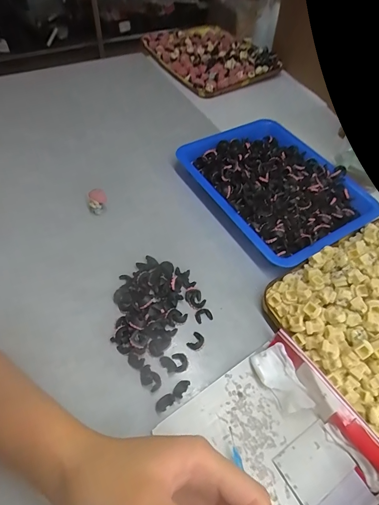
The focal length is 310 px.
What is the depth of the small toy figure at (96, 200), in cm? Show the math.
Edge pixels: (97, 188), (97, 215)
Actual span ≈ 3.1 cm
Apparent span = 215 − 188 = 27 px
Distance from the camera = focal length × actual span ÷ apparent span = 310 × 3.1 ÷ 27 = 35.6 cm
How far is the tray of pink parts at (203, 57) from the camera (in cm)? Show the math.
Edge pixels: (142, 39), (281, 69)
Actual span ≈ 28.5 cm
Apparent span = √((281 − 142)² + (69 − 39)²) = 142 px
Distance from the camera = focal length × actual span ÷ apparent span = 310 × 28.5 ÷ 142 = 62.2 cm
